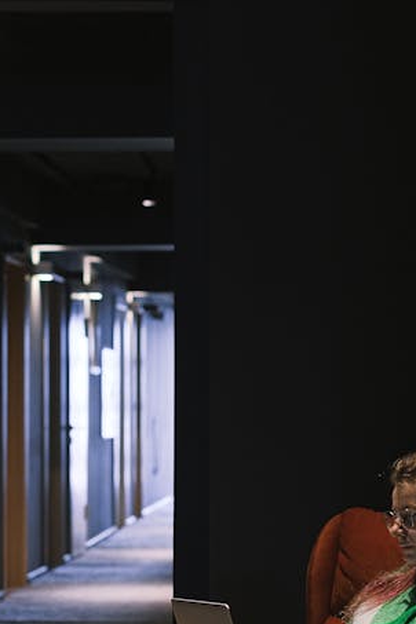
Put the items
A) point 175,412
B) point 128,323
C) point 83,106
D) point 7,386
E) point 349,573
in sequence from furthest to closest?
point 128,323
point 7,386
point 83,106
point 175,412
point 349,573

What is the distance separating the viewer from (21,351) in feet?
46.4

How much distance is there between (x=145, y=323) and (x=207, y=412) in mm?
22145

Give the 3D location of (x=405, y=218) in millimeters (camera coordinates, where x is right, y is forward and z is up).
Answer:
(543, 5236, 257)

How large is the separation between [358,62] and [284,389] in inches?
36.2

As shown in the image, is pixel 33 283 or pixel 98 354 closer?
pixel 33 283

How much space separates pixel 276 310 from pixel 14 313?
29.7 feet

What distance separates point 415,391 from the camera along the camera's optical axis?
5.21 metres

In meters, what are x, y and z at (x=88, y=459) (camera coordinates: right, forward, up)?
(-1.21, 19.35, -1.50)

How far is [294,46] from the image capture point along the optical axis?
5.28m

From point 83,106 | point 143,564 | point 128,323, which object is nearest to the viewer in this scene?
point 83,106

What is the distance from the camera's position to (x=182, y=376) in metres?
5.90

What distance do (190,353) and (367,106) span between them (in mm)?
1054

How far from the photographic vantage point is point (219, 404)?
5227 mm

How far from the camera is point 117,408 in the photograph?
73.4ft

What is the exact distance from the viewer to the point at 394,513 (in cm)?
430

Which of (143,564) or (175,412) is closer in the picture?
(175,412)

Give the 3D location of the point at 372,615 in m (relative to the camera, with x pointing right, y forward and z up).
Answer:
(0.38, 4.40, -0.71)

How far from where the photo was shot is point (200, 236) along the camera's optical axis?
5872 mm

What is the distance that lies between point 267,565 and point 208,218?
3.58ft

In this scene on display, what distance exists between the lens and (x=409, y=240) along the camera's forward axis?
5.24 meters

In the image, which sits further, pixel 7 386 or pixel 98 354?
pixel 98 354

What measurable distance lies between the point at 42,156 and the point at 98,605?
303 cm
